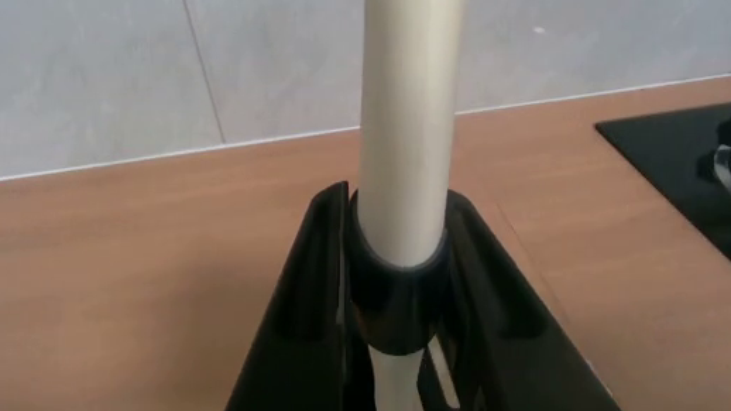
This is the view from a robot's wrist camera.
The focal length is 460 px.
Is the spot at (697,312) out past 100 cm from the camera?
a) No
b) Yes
a) No
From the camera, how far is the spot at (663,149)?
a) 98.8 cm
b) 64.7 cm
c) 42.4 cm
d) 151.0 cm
b) 64.7 cm
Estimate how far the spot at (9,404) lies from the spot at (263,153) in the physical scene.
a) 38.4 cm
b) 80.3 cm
a) 38.4 cm
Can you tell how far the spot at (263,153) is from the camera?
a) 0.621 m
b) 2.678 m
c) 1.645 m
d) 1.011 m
a) 0.621 m
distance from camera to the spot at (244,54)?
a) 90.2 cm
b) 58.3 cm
b) 58.3 cm
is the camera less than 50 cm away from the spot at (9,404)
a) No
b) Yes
b) Yes
